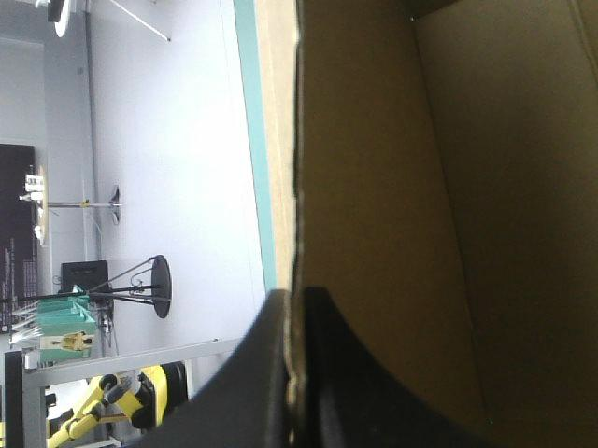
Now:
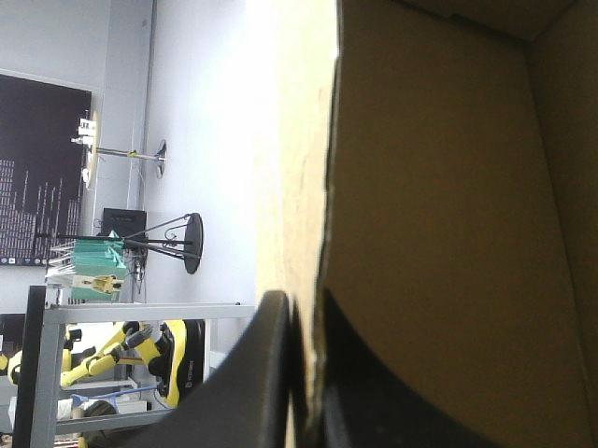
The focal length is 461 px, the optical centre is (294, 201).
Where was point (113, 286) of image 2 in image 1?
[84, 342]
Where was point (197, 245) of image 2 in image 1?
[165, 288]
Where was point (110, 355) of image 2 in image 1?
[90, 414]
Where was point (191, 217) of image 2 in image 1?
[155, 259]
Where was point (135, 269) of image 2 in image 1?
[102, 322]
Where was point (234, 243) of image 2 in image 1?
[204, 278]
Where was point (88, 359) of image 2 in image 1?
[67, 423]
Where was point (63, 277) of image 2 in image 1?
[29, 341]
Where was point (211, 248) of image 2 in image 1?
[180, 289]
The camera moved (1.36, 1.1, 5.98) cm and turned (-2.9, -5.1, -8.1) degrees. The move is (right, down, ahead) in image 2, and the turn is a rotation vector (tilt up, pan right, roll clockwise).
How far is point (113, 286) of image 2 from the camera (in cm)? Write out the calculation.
Match in image 1: (84, 342)
Lens distortion: small
Corrected for the turn = (84, 342) rotated by (2.9, 5.1, 8.1) degrees = (119, 286)
Disparity in x = 119 − 113 = 6 px, too small to triangulate
Depth by eye ≈ 294.4 cm
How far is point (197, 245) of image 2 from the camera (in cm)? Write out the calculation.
Match in image 1: (165, 288)
Lens distortion: small
Corrected for the turn = (165, 288) rotated by (2.9, 5.1, 8.1) degrees = (200, 247)
Disparity in x = 200 − 197 = 3 px, too small to triangulate
Depth by eye ≈ 313.6 cm
